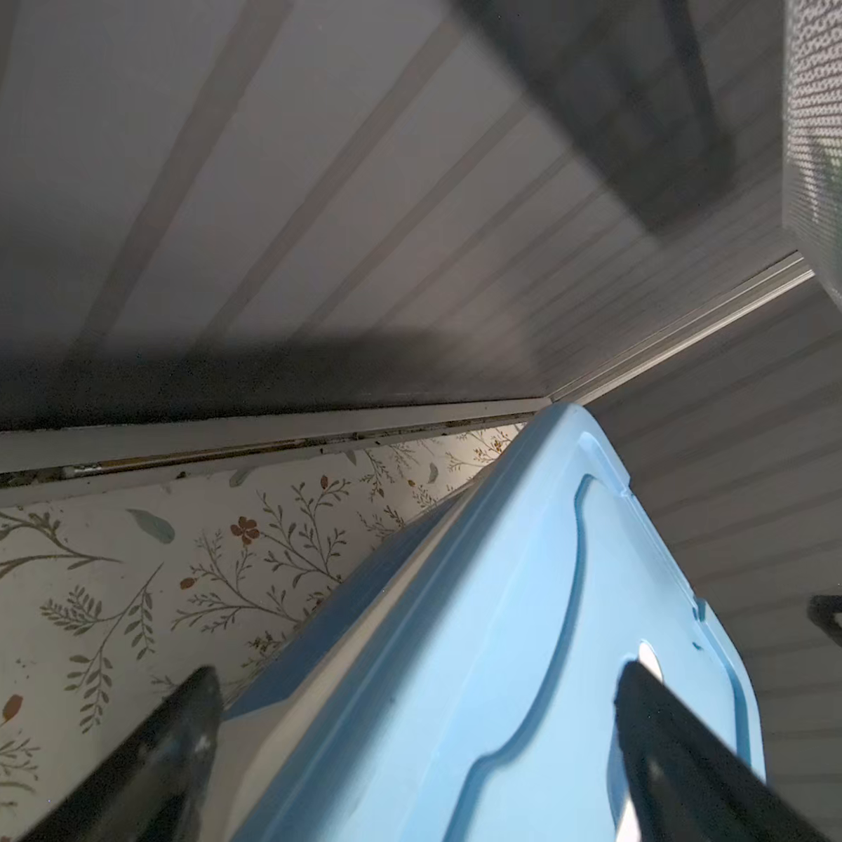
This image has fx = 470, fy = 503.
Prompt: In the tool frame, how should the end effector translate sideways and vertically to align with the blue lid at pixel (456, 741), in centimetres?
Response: right 1.3 cm, down 5.6 cm

